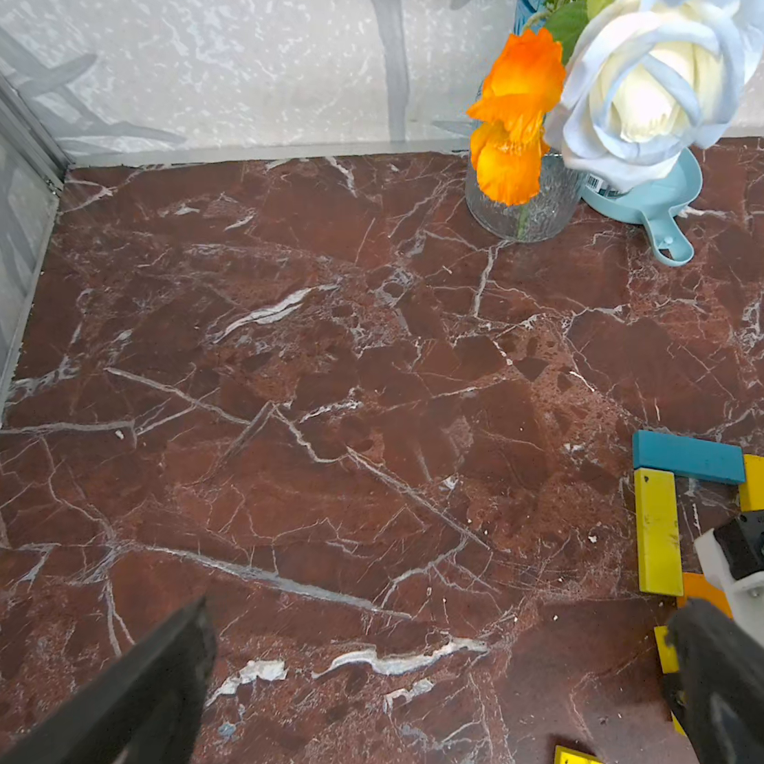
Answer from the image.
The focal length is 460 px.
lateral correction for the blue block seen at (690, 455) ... right
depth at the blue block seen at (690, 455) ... 39.6cm
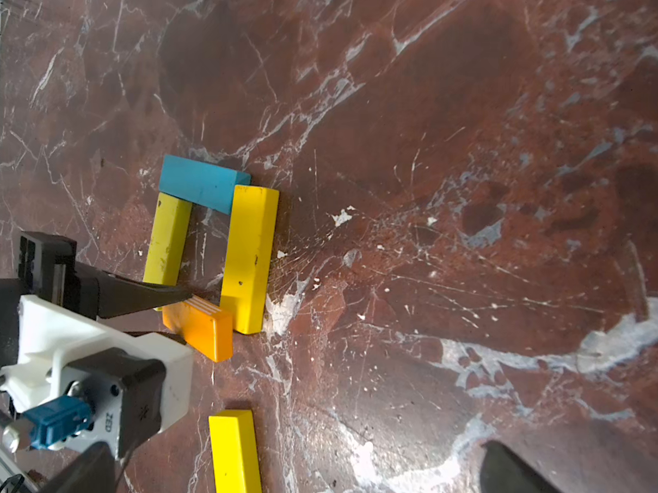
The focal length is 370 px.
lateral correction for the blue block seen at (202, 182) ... left
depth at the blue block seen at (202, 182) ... 27.4cm
